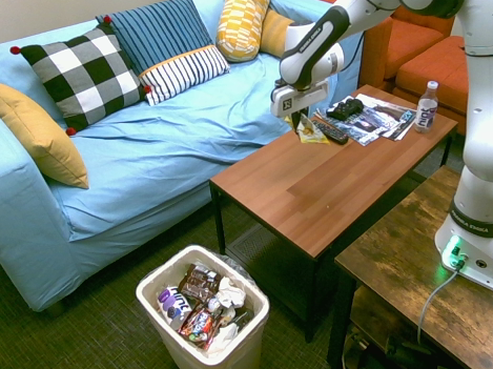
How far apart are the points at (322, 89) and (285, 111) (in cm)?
14.4
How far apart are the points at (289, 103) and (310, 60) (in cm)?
23.8
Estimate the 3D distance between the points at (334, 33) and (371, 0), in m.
0.103
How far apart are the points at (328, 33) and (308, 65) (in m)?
0.098
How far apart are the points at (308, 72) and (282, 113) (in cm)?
22.0
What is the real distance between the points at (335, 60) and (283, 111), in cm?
22.2
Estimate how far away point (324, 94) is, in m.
1.264
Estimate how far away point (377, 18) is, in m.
0.890
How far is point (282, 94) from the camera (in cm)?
115.5
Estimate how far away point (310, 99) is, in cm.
123.5
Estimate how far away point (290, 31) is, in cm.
109.4
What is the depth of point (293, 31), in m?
1.088
